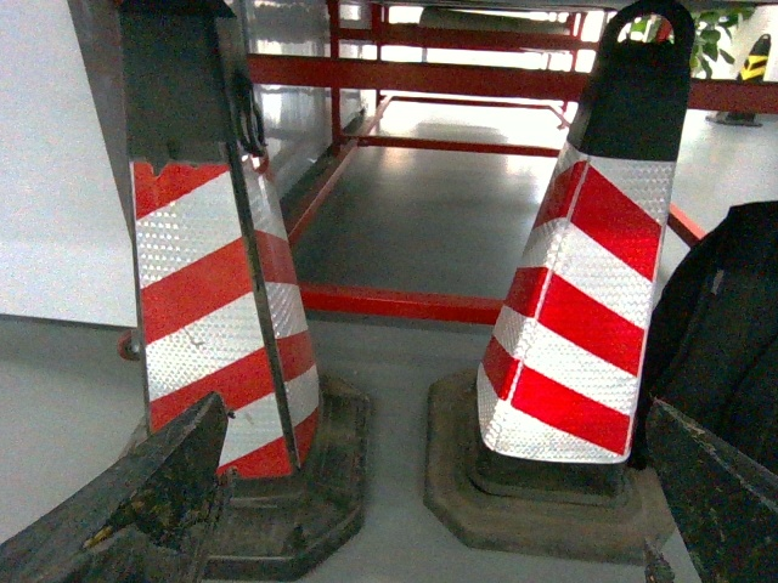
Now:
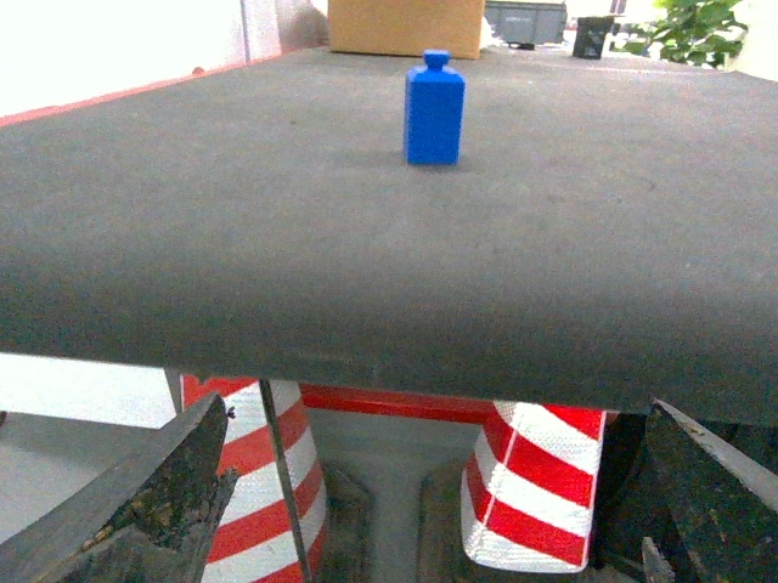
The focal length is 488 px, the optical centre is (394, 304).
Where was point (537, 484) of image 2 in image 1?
[576, 342]
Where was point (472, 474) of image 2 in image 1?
[491, 356]
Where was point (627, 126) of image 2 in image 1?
out of view
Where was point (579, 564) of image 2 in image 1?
[621, 451]
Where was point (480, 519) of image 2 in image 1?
[503, 396]
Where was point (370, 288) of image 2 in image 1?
out of view
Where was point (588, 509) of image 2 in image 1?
[636, 378]
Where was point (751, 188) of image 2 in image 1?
out of view
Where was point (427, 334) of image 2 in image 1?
out of view
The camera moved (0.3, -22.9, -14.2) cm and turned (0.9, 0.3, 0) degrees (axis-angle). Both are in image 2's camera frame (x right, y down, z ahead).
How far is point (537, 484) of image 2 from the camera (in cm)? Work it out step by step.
Match in image 1: (576, 342)
Lens distortion: small
Corrected for the turn = (576, 342) rotated by (-0.9, -0.3, 0) degrees = (573, 350)
Shift in y = 350 - 484 = -134 px
Pixels from centre = 350 - 304 = 46 px
Depth = (focal length * move down - pixels from centre * move ahead) / shift = (488 * (-22.9) - 46 * (-14.2)) / (-134) = (-11175.2 - (-653.2)) / (-134) = -10522 / (-134) = 78.5 cm
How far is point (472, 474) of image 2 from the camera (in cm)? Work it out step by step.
Match in image 1: (491, 356)
Lens distortion: small
Corrected for the turn = (491, 356) rotated by (-0.9, -0.3, 0) degrees = (489, 364)
Shift in y = 364 - 474 = -110 px
Pixels from centre = 364 - 304 = 60 px
Depth = (focal length * move down - pixels from centre * move ahead) / shift = (488 * (-22.9) - 60 * (-14.2)) / (-110) = (-11175.2 - (-852)) / (-110) = -10323.2 / (-110) = 93.8 cm
